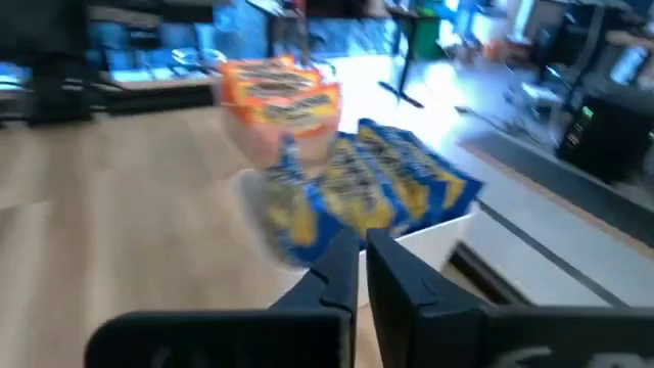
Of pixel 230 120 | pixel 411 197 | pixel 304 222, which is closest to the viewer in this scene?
pixel 304 222

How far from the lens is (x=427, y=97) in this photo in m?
3.33

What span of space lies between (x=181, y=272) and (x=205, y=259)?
0.03 meters

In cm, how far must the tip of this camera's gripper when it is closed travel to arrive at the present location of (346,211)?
16.8

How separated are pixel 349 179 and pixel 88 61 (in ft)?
1.69

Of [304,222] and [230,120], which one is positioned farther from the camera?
[230,120]

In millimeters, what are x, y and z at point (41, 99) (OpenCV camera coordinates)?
(-440, -127, 494)

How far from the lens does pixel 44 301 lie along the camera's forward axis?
0.27 m

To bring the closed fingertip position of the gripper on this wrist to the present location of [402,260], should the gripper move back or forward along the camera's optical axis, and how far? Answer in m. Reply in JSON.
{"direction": "back", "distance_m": 0.029}

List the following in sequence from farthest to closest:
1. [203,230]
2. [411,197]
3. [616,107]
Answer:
[616,107]
[203,230]
[411,197]

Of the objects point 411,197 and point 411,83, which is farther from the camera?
point 411,83

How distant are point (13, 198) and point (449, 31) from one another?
187.65 inches

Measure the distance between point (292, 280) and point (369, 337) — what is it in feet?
0.28

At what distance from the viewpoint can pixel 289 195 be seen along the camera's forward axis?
261mm

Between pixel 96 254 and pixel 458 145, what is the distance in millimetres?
2487

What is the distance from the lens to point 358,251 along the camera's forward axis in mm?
86

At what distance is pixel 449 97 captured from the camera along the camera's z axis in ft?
11.07

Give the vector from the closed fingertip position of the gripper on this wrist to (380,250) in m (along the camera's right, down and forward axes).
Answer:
(0.002, -0.001, -0.023)

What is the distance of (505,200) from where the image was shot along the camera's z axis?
1.94m

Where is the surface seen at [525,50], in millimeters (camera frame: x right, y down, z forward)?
(2544, -1769, 4351)

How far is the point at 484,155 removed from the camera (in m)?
2.39

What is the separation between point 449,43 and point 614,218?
3203mm

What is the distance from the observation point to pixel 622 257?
1.62m

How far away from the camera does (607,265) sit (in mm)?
1568

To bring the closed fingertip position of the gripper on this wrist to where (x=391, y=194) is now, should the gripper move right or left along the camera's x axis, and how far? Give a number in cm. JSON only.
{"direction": "right", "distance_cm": 3.4}

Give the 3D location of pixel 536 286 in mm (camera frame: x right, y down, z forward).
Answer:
(885, 446, 1431)

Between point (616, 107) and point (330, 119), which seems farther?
point (616, 107)
